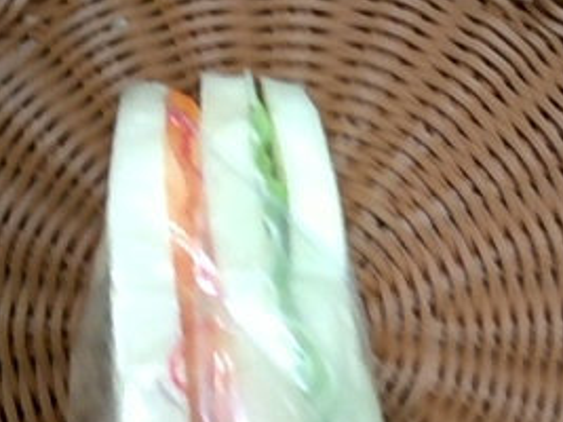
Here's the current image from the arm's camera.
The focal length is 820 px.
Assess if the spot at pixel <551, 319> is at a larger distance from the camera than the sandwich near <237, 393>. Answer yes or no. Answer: yes
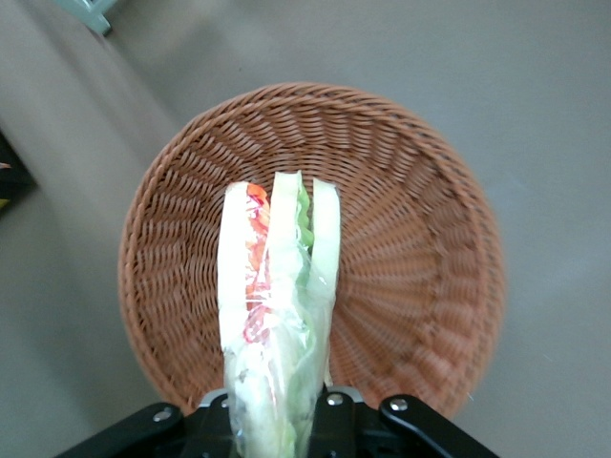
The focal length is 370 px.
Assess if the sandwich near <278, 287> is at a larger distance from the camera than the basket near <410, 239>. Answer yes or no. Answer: no
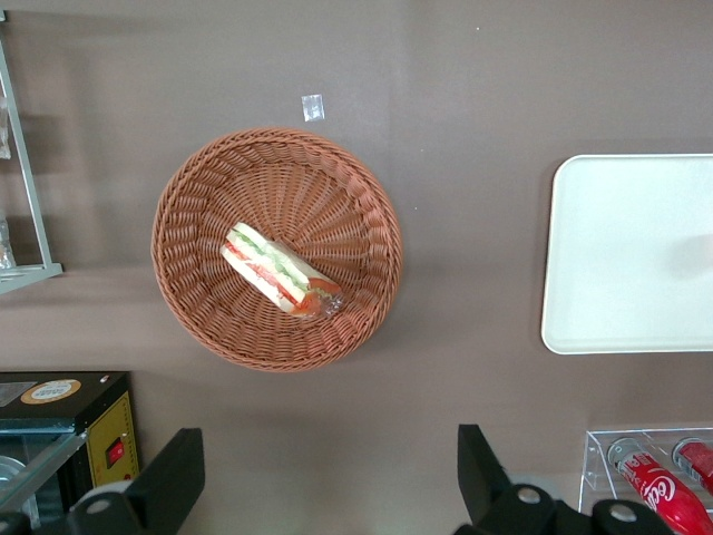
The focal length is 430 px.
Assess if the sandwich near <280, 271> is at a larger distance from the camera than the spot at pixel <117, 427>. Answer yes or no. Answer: no
